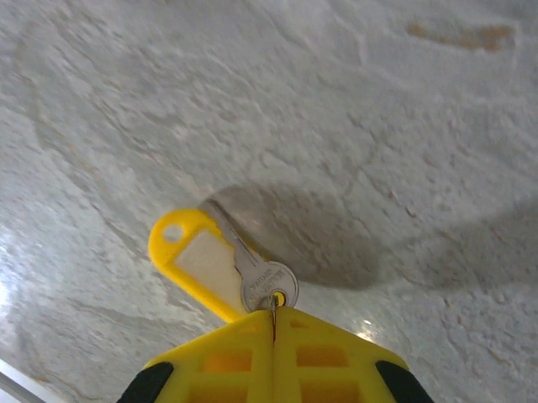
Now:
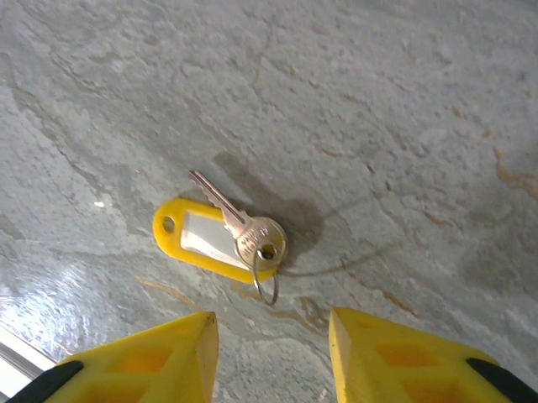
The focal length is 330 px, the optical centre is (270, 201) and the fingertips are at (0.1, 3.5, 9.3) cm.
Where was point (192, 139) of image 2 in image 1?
[261, 233]
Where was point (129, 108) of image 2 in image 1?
[187, 182]
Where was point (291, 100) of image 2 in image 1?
[381, 222]
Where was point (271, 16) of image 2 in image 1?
[381, 131]
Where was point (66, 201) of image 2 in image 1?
[95, 257]
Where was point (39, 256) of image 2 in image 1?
[55, 302]
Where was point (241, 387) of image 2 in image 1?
out of view
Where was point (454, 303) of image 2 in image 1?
out of view
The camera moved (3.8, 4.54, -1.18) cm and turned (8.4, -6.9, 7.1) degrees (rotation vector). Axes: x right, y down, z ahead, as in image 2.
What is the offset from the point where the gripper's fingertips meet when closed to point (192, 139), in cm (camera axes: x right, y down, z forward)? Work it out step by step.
Same point in image 1: (261, 233)
Lens distortion: small
Without the rotation = (261, 233) rotated by (-8.4, 6.9, -7.1) degrees = (308, 282)
Parallax in y = 282 − 139 = 143 px
Pixels from centre = 282 − 201 = 81 px
Depth = (focal length × move down − pixels from centre × move ahead) ÷ parallax = (330 × 4.54 − 81 × (-1.18)) ÷ 143 = (1498.2 − (-95.58)) ÷ 143 = 1593.78 ÷ 143 = 11.1 cm
Right of the camera = (x − centre x) × depth ÷ focal length = (192 − 270) × 11.1 ÷ 330 = -2.6 cm
Down from the camera = (y − centre y) × depth ÷ focal length = (139 − 201) × 11.1 ÷ 330 = -2.1 cm
Offset = (right, down, depth) − fingertips = (-2.6, -2.1, 11.1) − (0.1, 3.5, 9.3) = (-2.7, -5.6, 1.8) cm
Between the fingers? no
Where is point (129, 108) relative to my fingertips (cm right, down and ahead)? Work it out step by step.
Same point in image 1: (187, 182)
Lens distortion: small
Without the rotation = (187, 182) rotated by (-8.4, 6.9, -7.1) degrees = (229, 238)
Parallax in y = 238 − 108 = 130 px
Pixels from centre = 238 − 201 = 37 px
Depth = (focal length × move down − pixels from centre × move ahead) ÷ parallax = (330 × 4.54 − 37 × (-1.18)) ÷ 130 = (1498.2 − (-43.66)) ÷ 130 = 1541.86 ÷ 130 = 11.9 cm
Right of the camera = (x − centre x) × depth ÷ focal length = (129 − 270) × 11.9 ÷ 330 = -5.1 cm
Down from the camera = (y − centre y) × depth ÷ focal length = (108 − 201) × 11.9 ÷ 330 = -3.4 cm
Offset = (right, down, depth) − fingertips = (-5.1, -3.4, 11.9) − (0.1, 3.5, 9.3) = (-5.2, -6.9, 2.6) cm
Between the fingers? no
